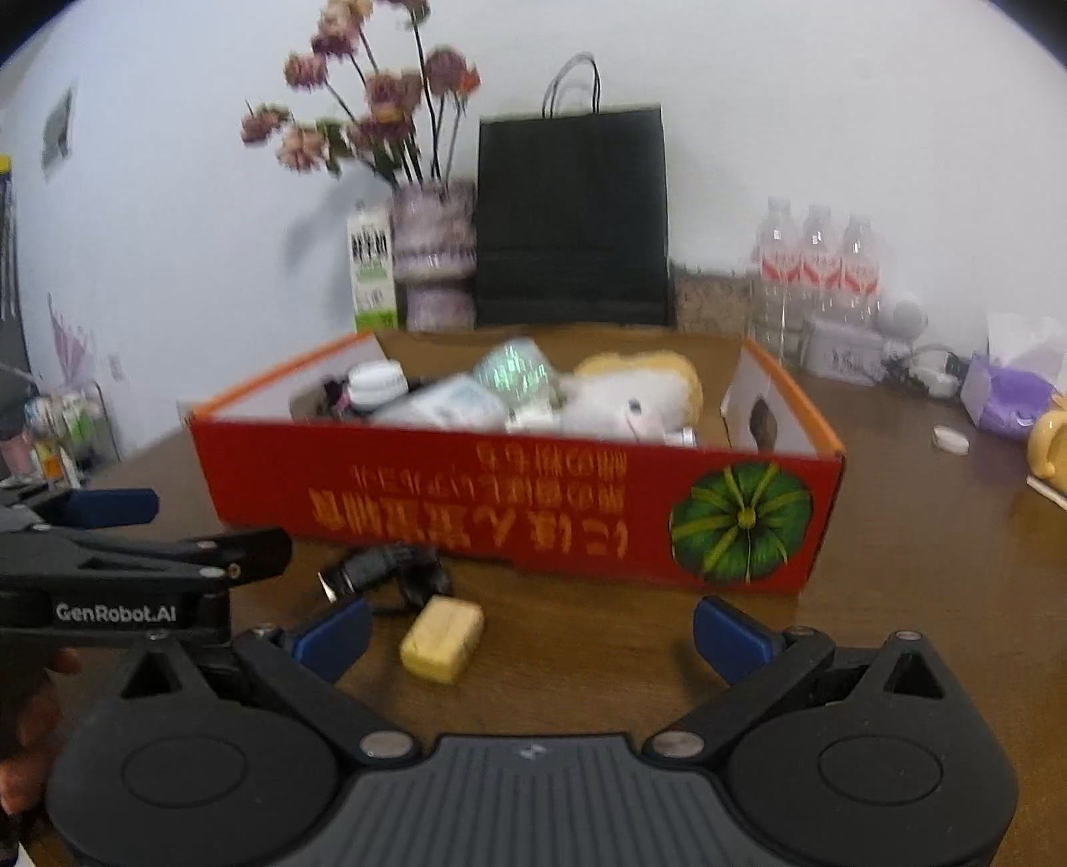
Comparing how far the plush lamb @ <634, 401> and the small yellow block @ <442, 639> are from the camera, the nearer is the small yellow block.
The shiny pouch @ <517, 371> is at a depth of 12.9 inches.
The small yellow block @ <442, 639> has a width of 1.0 inches.
